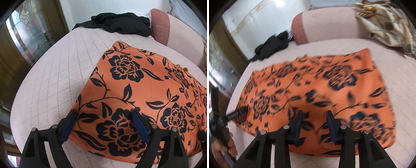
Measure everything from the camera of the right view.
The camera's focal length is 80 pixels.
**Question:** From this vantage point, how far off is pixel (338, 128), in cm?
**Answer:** 7.4 centimeters, roughly.

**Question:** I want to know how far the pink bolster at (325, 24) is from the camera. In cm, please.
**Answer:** Depth: 35.6 centimeters.

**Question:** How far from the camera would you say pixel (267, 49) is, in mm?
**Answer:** I'd say 416 millimeters.

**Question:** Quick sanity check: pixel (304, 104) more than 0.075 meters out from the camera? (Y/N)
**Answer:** Y

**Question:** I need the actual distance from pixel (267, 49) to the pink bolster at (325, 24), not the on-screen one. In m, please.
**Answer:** I get 0.409 meters.

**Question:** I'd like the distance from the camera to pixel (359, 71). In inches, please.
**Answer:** It's about 6.2 inches away.

